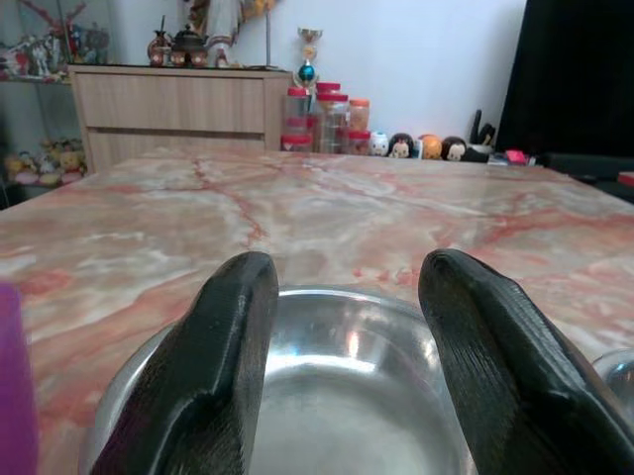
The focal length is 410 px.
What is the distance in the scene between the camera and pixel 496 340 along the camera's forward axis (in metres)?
0.066

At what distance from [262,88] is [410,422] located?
3.553 ft

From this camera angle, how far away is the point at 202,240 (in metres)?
0.426

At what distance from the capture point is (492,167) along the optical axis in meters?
0.872

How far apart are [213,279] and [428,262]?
0.181 ft

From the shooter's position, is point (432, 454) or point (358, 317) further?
point (358, 317)

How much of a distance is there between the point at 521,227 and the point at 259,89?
2.807ft

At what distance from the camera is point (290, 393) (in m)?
0.223

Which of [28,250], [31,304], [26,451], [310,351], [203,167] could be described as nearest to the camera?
[26,451]

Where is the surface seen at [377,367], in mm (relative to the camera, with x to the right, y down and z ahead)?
(33, 75, 232)

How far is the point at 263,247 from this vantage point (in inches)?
16.35

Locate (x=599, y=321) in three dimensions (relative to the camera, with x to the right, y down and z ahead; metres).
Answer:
(0.222, 0.066, 0.317)

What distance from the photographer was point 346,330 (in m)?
0.242

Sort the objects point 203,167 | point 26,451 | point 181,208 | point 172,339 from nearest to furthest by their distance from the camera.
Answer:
point 172,339, point 26,451, point 181,208, point 203,167

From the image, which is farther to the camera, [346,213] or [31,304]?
[346,213]

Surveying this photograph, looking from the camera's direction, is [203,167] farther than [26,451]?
Yes

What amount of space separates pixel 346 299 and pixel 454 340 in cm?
16.0

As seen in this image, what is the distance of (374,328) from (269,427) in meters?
0.079

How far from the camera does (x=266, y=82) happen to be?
3.724ft

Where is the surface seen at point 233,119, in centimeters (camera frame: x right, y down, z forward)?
(-25.3, -34.6, 117.4)

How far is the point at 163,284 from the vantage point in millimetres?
340

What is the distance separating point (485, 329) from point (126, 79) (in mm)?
1303

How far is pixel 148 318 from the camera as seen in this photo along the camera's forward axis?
29.4 centimetres
